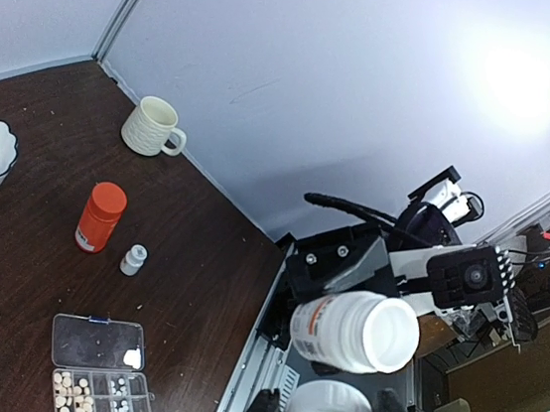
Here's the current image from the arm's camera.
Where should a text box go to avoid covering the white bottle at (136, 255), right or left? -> right
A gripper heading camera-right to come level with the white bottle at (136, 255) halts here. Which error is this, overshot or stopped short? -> overshot
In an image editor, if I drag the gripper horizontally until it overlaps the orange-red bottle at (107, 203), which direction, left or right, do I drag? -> left
